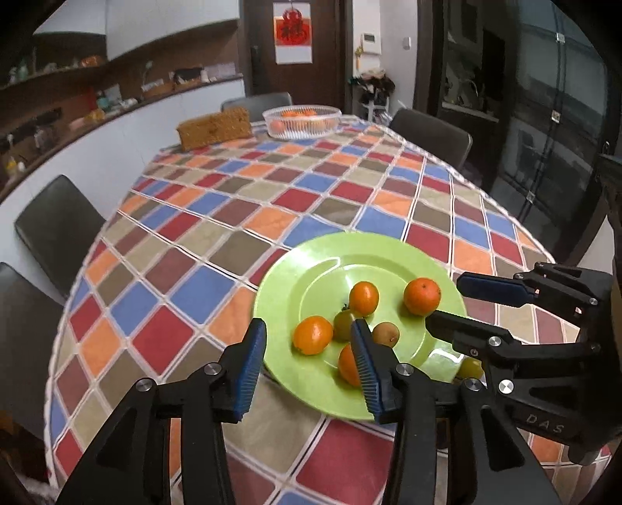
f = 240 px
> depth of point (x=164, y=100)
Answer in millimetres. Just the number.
1182
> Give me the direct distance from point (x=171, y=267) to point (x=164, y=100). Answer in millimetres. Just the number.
1697
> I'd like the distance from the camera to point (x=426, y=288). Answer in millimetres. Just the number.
215
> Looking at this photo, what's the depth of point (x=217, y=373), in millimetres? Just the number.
74
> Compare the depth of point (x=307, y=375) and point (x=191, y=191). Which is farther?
point (x=191, y=191)
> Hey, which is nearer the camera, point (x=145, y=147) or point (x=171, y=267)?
point (x=171, y=267)
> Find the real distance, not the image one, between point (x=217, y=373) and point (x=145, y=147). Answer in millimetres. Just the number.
1989
